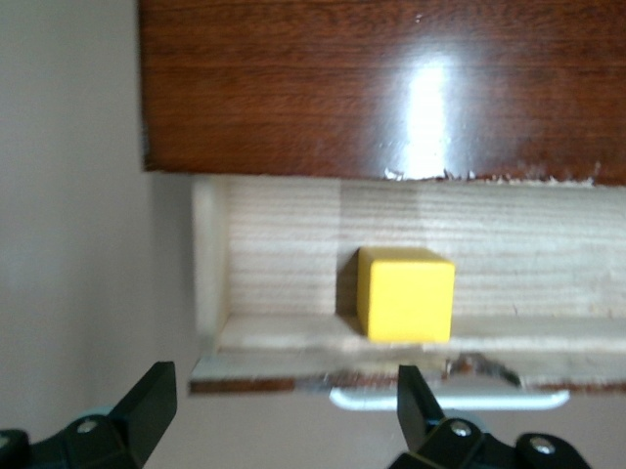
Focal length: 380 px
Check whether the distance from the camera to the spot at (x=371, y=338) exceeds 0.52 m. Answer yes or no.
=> No
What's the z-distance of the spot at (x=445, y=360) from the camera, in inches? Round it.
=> 9
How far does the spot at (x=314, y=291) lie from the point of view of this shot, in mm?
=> 264
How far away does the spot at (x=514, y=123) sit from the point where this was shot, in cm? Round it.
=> 17
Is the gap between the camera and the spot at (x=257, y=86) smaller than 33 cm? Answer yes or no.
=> Yes
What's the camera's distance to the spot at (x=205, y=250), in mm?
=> 211
